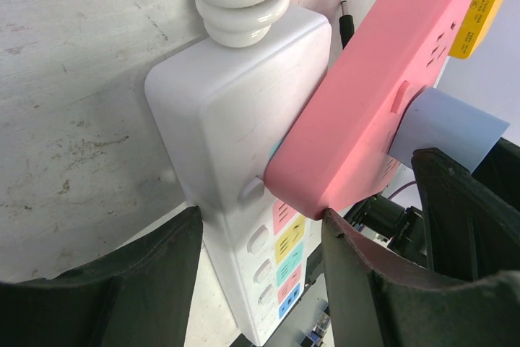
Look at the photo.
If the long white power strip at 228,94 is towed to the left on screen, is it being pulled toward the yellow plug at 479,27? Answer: no
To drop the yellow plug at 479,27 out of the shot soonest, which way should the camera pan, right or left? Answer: left
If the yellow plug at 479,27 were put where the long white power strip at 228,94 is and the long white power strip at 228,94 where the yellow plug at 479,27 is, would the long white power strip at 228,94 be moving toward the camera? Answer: no
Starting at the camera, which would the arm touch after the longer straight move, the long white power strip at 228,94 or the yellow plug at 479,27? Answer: the yellow plug
